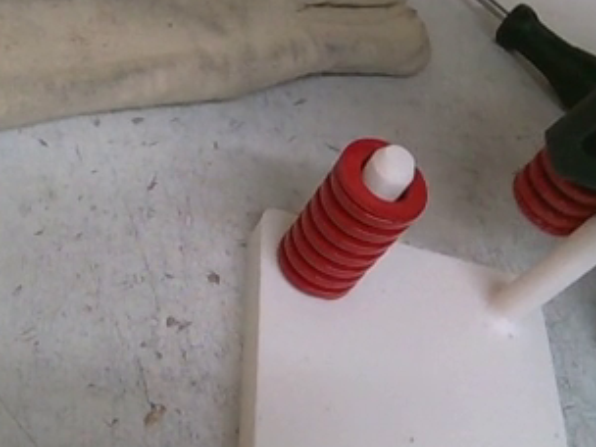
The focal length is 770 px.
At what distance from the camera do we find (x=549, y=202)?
24.3 centimetres

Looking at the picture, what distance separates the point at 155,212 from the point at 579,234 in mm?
144

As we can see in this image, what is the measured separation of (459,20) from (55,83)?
243 mm

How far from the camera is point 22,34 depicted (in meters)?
0.269

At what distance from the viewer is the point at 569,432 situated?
0.953 ft

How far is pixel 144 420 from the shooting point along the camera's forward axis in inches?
8.91

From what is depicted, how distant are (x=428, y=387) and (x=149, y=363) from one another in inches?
3.71

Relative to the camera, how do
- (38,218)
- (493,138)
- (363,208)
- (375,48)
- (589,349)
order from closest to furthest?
1. (363,208)
2. (38,218)
3. (589,349)
4. (375,48)
5. (493,138)

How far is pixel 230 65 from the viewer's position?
294 mm

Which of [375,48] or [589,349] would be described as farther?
[375,48]

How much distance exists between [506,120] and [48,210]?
237 mm

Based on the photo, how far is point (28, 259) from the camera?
0.793 ft

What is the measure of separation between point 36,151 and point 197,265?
67mm

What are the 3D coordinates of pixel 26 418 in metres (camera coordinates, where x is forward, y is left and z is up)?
(0.213, 0.076, -0.055)

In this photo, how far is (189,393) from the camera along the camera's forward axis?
0.237 m

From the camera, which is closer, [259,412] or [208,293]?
[259,412]

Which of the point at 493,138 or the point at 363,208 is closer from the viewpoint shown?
the point at 363,208

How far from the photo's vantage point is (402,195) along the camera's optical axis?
0.765 ft

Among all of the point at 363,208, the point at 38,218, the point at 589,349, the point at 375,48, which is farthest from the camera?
the point at 375,48

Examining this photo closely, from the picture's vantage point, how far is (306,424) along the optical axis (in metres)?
0.233

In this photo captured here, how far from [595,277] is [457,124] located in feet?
0.319

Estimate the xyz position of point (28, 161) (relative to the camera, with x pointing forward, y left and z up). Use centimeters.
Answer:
(26.3, 9.1, 2.0)

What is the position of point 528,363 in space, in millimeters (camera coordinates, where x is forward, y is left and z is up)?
(284, -88, -53)
